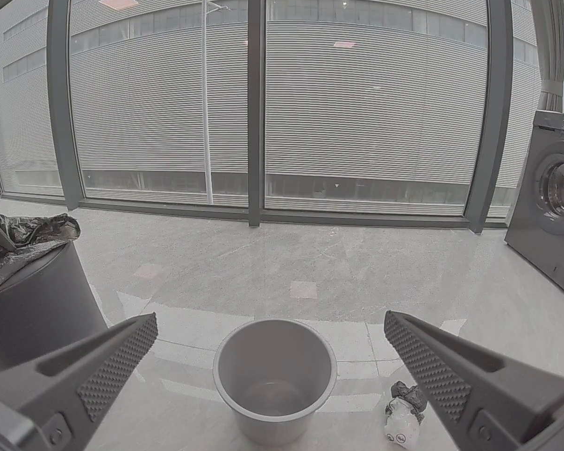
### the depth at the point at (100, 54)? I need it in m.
1.095 meters

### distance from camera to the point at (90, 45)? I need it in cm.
106.1 centimeters

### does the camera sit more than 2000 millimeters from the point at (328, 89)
no

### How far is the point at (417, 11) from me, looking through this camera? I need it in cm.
94.8 centimeters

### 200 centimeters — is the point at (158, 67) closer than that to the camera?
yes

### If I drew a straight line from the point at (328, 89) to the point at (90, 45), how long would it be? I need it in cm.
162.5 centimeters

